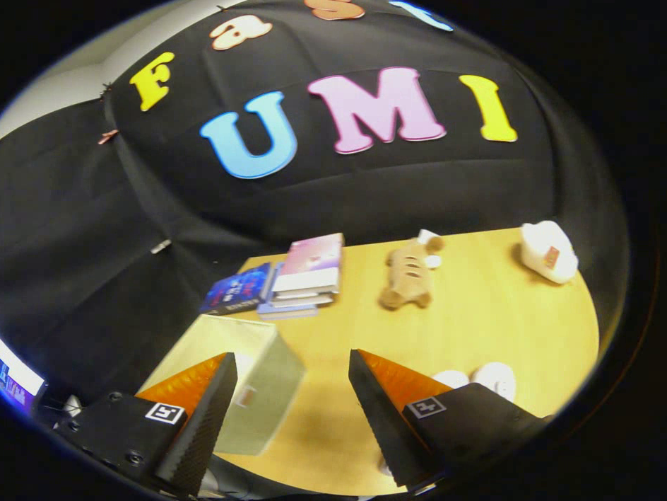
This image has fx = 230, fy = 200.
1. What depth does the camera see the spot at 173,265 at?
Close to 95.0 centimetres.
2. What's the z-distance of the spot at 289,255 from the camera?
Roughly 66.4 centimetres from the viewpoint.
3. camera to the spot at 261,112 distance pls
That's 59.9 centimetres.
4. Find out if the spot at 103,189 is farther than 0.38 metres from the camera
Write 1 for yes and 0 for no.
1
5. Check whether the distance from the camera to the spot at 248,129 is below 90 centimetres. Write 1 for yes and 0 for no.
1
